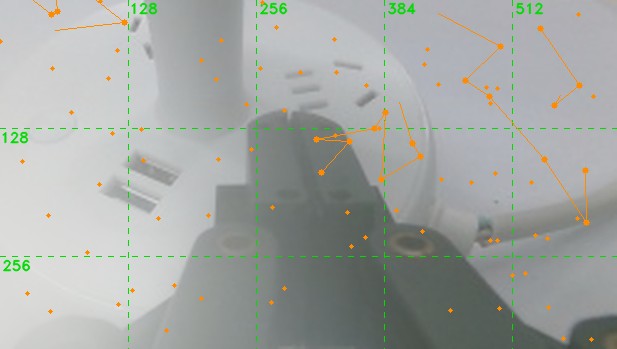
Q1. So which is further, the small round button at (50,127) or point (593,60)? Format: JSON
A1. {"result": "point (593,60)"}

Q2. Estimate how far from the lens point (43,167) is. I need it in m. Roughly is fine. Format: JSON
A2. {"result_m": 0.12}

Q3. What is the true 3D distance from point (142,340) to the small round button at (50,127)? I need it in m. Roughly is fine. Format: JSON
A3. {"result_m": 0.08}

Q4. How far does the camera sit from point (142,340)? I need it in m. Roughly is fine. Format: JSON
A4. {"result_m": 0.06}

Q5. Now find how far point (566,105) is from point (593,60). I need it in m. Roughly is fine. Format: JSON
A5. {"result_m": 0.03}

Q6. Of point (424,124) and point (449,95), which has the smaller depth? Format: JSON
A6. {"result": "point (424,124)"}

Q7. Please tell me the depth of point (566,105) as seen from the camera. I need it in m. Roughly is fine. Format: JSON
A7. {"result_m": 0.19}

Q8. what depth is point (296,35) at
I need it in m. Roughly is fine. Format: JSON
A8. {"result_m": 0.16}

